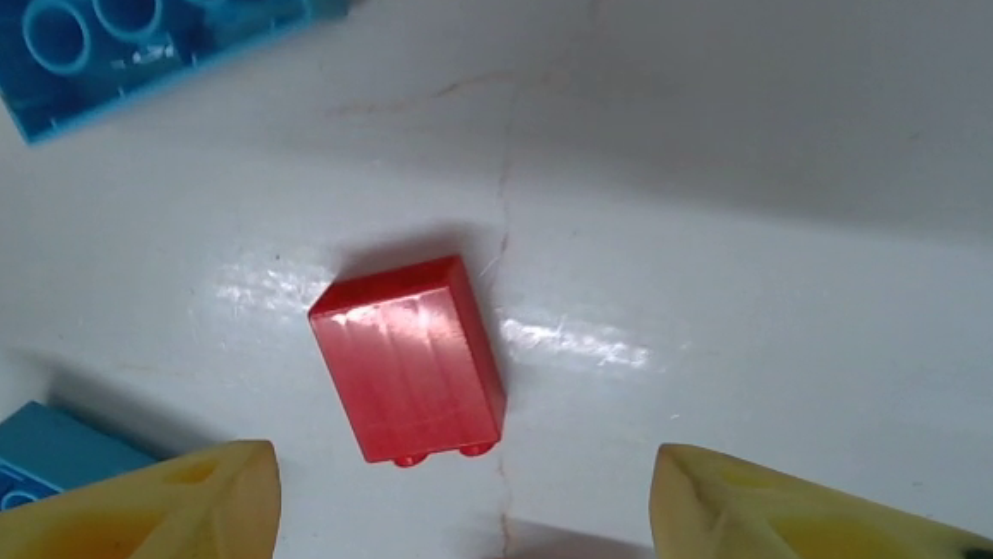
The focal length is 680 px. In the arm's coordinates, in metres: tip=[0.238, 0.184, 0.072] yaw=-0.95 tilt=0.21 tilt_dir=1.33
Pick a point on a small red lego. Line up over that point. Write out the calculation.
Small red lego: pixel (409, 355)
Spot straight below the gripper: (501, 309)
Offset right in the image ≈ -0.017 m
Offset up in the image ≈ -0.005 m
Image right, in the arm's axes = (cos(yaw), sin(yaw)) = (cos(-0.95), sin(-0.95)) = (0.582, -0.813)
Image up, in the arm's axes = (-sin(yaw), cos(yaw)) = (0.813, 0.582)
Move = offset right × image right + offset up × image up = -0.017 × (0.582, -0.813) + (-0.005) × (0.813, 0.582) = (-0.014, 0.011) m
Target = tip + move = (0.238, 0.184) + (-0.014, 0.011) = (0.224, 0.195) m
Distance to move = √((-0.014)² + 0.011²) = 0.018 m
Lined up to begin with (within 0.02 m)? 0.018 < 0.02, so yes
